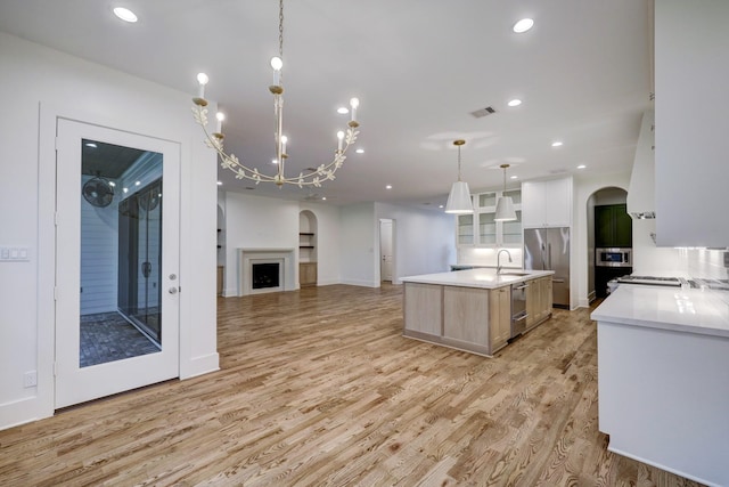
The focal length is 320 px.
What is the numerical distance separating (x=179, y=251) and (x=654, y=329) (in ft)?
12.0

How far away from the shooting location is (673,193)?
162 cm

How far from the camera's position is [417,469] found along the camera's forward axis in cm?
182

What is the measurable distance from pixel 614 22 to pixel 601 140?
9.23 feet

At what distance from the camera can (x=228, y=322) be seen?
534 cm

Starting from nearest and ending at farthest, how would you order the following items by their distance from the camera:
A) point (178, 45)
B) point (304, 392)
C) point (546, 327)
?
point (178, 45) → point (304, 392) → point (546, 327)

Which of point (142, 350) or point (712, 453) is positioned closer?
point (712, 453)

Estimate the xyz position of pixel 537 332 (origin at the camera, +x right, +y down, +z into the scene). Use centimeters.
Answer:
(255, 132, 470)

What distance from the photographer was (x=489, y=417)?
2365mm

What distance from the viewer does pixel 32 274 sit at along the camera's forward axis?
2336mm

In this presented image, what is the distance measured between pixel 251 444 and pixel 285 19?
9.06 ft

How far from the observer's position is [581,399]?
264 cm

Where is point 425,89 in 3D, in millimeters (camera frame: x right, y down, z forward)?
(567, -1431, 2953)

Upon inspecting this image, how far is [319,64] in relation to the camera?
101 inches

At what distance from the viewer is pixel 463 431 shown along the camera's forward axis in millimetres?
2195

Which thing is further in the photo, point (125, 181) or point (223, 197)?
point (223, 197)

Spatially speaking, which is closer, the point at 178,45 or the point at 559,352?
the point at 178,45

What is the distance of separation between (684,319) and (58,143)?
4.38m

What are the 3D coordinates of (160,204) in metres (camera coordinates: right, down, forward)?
(-1.89, -0.36, 2.94)

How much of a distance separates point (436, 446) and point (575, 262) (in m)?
6.00

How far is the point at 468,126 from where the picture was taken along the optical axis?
3.81 meters

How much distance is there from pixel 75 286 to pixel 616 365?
154 inches

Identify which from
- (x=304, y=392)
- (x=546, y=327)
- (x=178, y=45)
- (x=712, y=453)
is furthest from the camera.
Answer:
(x=546, y=327)
